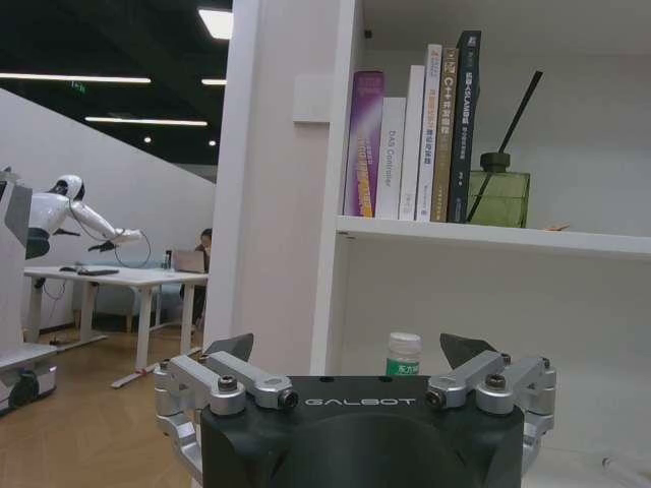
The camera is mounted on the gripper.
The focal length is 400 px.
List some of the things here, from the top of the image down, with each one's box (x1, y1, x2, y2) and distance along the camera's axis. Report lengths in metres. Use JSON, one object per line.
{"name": "black book", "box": [448, 30, 481, 223], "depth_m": 0.514}
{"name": "white book", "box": [416, 44, 442, 222], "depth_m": 0.520}
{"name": "brown book", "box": [430, 48, 458, 222], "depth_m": 0.517}
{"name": "white book", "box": [399, 65, 425, 221], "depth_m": 0.523}
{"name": "purple book", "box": [344, 71, 384, 218], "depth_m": 0.537}
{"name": "green glass diffuser bottle", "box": [467, 71, 542, 228], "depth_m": 0.567}
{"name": "white book", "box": [375, 98, 406, 220], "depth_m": 0.532}
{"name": "laptop", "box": [172, 250, 205, 273], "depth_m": 4.075}
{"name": "white table", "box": [24, 265, 208, 388], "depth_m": 2.814}
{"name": "clear plastic bottle", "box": [386, 331, 422, 375], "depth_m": 0.487}

